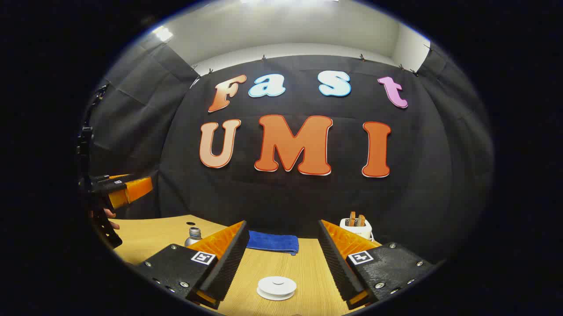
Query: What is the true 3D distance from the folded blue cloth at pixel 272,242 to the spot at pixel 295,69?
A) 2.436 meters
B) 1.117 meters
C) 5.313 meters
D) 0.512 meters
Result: B
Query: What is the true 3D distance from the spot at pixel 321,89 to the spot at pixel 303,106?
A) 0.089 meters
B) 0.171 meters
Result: B
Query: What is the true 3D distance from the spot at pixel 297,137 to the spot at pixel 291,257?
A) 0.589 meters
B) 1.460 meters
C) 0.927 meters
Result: A
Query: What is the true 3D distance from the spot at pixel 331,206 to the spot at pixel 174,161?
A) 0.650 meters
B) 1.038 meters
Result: B
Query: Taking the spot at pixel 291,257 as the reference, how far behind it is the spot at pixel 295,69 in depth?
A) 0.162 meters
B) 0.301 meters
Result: B
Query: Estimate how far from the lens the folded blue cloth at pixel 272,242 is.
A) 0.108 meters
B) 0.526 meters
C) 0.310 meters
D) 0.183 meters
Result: B
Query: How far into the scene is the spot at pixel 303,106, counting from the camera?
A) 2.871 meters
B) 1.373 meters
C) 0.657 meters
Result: C
